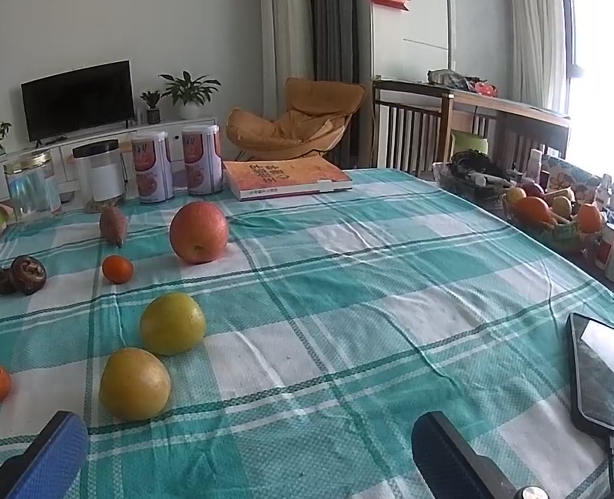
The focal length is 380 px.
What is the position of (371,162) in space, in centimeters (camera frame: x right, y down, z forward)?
(44.8, -60.2, 257.6)

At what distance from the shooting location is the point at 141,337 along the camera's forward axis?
0.27 m

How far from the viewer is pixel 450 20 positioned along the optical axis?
2.48 metres

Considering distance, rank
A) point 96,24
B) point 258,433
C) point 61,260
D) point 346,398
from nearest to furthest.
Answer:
point 258,433 → point 346,398 → point 61,260 → point 96,24

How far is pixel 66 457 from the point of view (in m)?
0.08

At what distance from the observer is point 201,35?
2604mm

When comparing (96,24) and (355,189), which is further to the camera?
(96,24)

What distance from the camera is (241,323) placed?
326 millimetres

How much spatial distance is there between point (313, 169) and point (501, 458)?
597mm

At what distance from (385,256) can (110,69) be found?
2.83 metres

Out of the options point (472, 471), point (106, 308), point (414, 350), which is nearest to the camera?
point (472, 471)

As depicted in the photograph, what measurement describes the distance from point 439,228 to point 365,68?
2.23 meters

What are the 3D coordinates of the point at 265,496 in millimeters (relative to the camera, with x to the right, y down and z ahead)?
(-19, 135, 178)

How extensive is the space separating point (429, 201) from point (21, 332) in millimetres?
640

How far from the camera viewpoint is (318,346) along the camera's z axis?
0.993 feet

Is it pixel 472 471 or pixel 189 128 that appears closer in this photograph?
pixel 472 471

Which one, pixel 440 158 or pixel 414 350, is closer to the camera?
pixel 414 350

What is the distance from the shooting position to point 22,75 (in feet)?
6.92

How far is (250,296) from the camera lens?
0.36 m

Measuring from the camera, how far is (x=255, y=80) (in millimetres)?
2902

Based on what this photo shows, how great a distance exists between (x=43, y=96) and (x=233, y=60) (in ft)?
4.93

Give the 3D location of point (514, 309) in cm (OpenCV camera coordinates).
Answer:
(22.3, 5.5, 36.3)

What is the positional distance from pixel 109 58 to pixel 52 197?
99.12 inches
